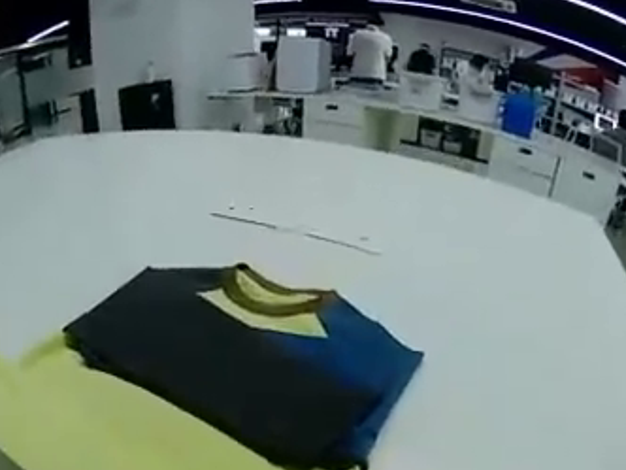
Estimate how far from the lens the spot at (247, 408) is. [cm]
28.5 centimeters.
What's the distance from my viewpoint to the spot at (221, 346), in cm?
34.8 centimeters.
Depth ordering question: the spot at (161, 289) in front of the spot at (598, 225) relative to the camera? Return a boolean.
True
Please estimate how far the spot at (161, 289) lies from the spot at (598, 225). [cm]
97.9 centimeters.
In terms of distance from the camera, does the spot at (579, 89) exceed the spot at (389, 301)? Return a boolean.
True
